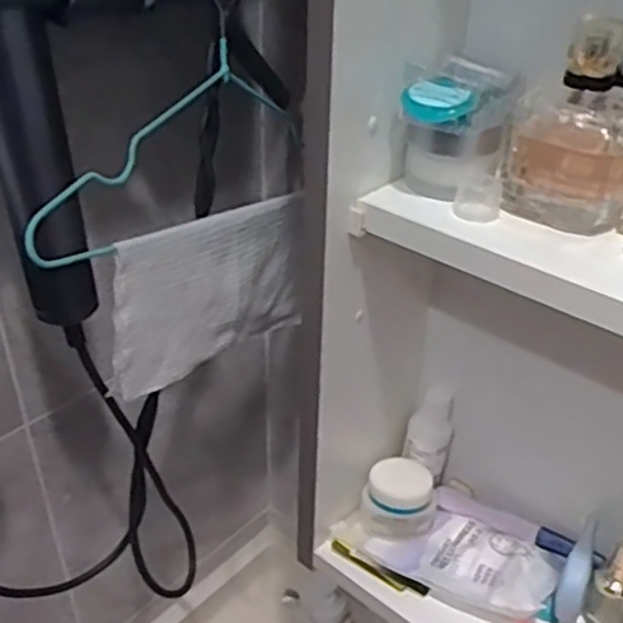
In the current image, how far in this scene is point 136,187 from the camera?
1.825 ft

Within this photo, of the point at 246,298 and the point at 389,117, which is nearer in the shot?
the point at 389,117

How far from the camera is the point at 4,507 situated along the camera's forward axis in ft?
1.874

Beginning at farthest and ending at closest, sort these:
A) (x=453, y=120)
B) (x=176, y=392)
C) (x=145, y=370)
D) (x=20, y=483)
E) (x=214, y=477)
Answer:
1. (x=214, y=477)
2. (x=176, y=392)
3. (x=20, y=483)
4. (x=145, y=370)
5. (x=453, y=120)

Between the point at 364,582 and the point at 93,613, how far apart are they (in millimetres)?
308

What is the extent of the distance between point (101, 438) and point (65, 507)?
6.6cm

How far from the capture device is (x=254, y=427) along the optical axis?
0.805 meters

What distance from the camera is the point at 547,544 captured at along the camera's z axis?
545mm

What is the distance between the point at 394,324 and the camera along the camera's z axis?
52.4 cm

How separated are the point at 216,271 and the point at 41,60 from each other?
0.158 m

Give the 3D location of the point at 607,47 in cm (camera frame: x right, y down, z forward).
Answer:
(14.5, -12.9, 36.1)

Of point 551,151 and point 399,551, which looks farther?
point 399,551

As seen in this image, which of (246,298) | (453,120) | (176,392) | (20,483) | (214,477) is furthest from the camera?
(214,477)

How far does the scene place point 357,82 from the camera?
0.387 m

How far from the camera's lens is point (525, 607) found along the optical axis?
0.494m

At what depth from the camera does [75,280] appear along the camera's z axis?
444 millimetres

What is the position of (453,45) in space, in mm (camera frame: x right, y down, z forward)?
(85, -159, 441)

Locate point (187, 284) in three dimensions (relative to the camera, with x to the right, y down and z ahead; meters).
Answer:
(-0.077, -0.017, 0.458)

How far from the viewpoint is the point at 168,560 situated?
751 mm

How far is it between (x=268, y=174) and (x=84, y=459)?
11.55 inches

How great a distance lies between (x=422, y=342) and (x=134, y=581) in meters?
0.402

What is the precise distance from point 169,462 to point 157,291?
320 millimetres

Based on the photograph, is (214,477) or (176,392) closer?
(176,392)
